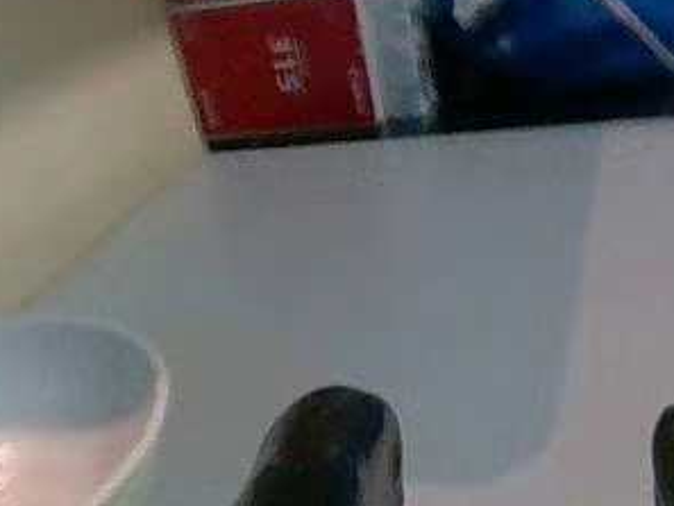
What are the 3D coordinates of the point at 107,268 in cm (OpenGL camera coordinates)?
(-12.5, -1.0, -52.9)

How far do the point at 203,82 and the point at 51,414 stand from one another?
466mm

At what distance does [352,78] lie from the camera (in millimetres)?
703

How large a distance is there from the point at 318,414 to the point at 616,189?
1.425 ft

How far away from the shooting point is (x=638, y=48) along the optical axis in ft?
2.183

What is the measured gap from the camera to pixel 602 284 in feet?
1.301

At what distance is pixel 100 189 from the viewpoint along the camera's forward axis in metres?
0.635

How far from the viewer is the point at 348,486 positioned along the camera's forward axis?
0.074 m

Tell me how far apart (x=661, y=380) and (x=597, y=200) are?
0.183 meters

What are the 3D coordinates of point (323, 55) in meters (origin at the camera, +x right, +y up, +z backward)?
(-0.008, 0.143, -0.703)

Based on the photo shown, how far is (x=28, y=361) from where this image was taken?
31.6cm

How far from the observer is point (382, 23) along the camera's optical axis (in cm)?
68.8

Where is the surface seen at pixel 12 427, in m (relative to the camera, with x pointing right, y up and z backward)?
(-0.107, -0.059, -0.315)

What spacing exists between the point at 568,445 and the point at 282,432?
22.5 cm

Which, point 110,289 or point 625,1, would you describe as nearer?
point 110,289

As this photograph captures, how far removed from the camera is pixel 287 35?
705mm

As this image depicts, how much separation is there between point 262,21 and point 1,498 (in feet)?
1.570

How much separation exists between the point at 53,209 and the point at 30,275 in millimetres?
46

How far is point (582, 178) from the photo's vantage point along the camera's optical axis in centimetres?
51.7
